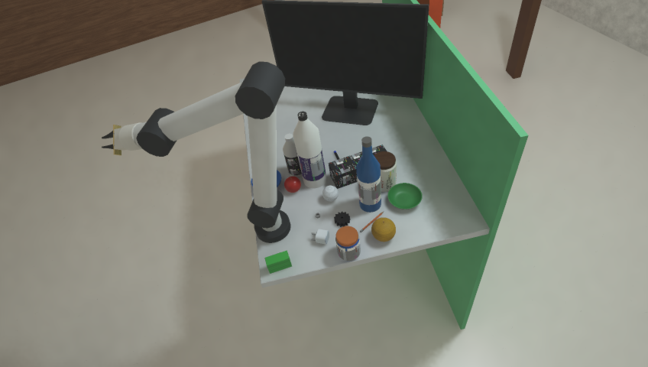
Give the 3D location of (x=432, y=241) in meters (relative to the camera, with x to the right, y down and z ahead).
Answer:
(0.346, 0.183, 1.314)

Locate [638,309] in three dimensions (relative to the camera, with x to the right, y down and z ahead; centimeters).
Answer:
(140.9, 56.3, 185.2)

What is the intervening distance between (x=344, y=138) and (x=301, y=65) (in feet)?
1.133

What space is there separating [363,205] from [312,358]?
88.2 cm

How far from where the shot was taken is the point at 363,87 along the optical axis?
1680mm

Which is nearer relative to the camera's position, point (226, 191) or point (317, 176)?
point (317, 176)

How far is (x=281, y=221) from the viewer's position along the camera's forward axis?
54.90 inches

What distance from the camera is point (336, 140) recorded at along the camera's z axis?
1.684 metres

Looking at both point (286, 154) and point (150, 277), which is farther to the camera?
point (150, 277)

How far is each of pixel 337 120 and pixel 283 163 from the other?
0.311 m

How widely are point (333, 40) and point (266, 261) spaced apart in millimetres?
859

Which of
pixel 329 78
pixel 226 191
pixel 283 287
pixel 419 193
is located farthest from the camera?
pixel 226 191

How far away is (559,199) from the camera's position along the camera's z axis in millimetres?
2292

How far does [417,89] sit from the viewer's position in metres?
1.607

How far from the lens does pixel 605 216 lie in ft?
7.175

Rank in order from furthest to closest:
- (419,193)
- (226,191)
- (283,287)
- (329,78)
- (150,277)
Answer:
(226,191) > (150,277) > (283,287) > (329,78) > (419,193)

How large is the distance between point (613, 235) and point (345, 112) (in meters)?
1.532

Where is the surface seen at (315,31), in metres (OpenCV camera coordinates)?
(-0.030, -0.571, 1.556)

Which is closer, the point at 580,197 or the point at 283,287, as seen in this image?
the point at 283,287

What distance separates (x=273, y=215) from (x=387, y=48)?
2.461 ft

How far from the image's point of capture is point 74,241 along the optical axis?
8.227 ft

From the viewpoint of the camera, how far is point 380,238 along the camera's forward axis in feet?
4.249

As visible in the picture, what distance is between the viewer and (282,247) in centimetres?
136.6
